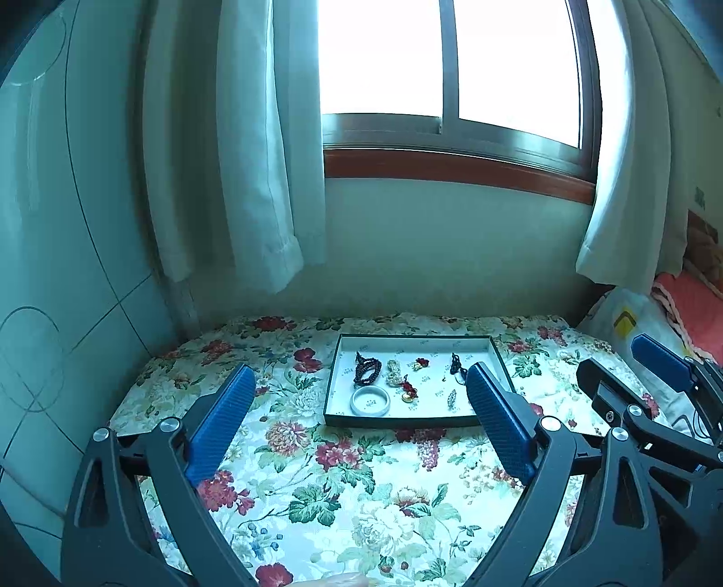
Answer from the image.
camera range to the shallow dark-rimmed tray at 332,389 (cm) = 48
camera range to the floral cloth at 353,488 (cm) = 32
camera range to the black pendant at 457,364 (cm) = 53
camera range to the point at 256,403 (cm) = 45
